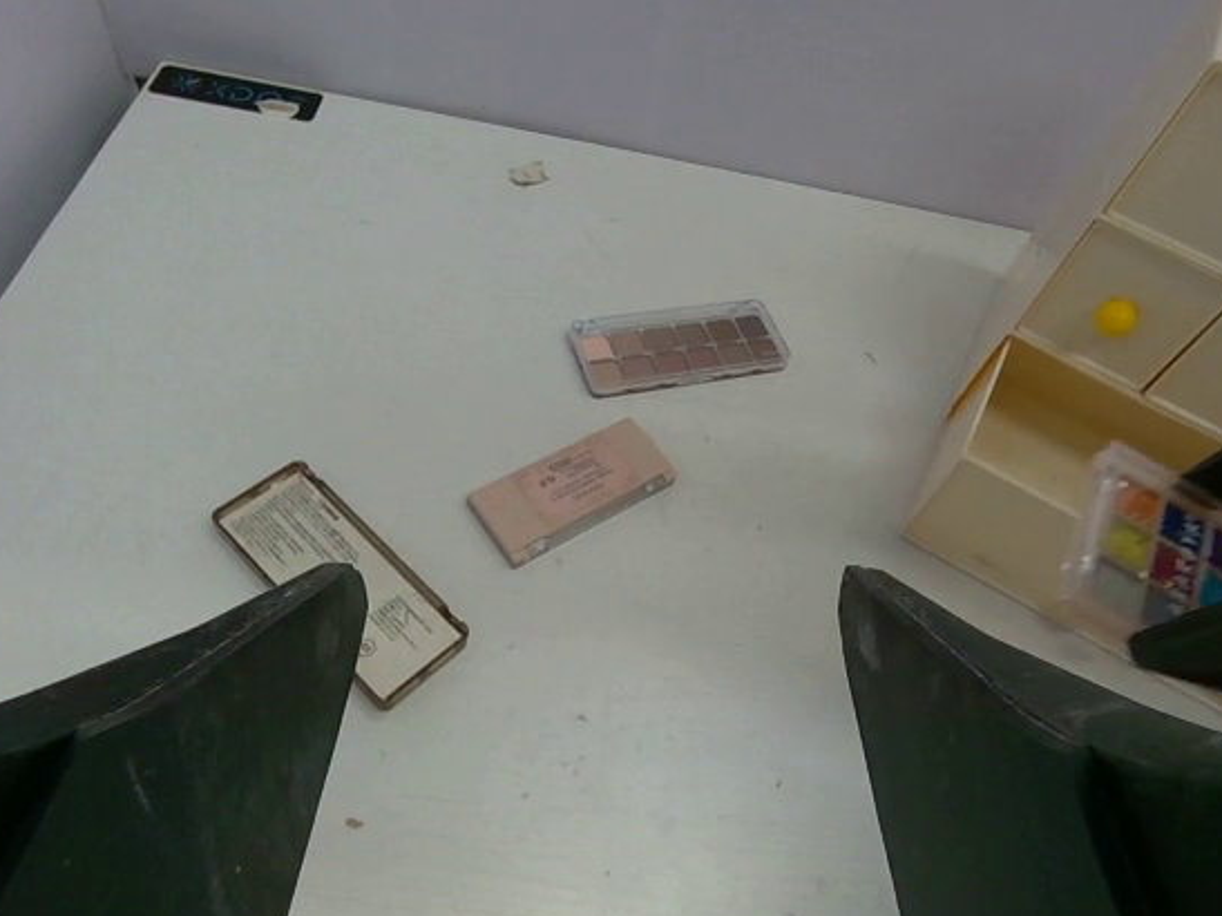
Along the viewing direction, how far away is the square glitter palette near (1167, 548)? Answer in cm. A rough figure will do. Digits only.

31

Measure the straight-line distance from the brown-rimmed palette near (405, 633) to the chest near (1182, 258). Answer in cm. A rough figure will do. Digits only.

40

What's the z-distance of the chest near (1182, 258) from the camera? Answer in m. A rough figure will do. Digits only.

0.41

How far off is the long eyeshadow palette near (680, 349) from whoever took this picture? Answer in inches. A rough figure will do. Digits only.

21

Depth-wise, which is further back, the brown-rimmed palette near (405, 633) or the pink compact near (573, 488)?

pink compact

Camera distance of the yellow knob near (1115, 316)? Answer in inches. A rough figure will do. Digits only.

17

